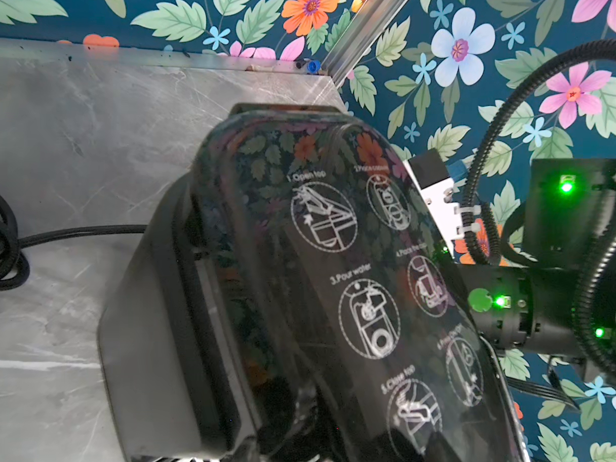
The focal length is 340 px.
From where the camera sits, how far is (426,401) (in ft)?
0.32

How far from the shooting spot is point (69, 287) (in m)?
0.28

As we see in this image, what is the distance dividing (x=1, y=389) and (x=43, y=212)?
0.393ft

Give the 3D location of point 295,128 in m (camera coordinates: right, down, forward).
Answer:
(-0.004, -0.038, 0.141)

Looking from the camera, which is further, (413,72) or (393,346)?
(413,72)

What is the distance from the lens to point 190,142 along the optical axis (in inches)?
15.00

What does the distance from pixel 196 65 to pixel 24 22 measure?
0.497 ft

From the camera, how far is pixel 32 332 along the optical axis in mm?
253

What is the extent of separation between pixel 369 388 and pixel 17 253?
27.2 centimetres

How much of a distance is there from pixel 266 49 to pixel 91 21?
0.21 meters

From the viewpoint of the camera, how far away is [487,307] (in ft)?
0.64

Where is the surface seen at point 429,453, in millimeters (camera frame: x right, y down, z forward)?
(31, 53, 79)

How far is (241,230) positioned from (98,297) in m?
0.22

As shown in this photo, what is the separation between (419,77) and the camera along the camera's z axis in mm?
519

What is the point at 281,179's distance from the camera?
0.12 metres

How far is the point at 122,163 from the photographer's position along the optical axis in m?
0.34

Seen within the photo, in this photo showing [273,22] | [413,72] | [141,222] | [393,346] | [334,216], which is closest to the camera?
[393,346]

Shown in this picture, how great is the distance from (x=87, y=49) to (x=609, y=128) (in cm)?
55.9

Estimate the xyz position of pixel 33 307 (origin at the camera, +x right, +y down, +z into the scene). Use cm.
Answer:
(-18.9, 5.1, 26.0)

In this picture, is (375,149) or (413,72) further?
(413,72)

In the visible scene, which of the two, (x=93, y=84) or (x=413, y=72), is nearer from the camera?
(x=93, y=84)

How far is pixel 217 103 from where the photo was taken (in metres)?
0.42

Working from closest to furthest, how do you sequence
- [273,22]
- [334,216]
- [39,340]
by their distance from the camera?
[334,216]
[39,340]
[273,22]
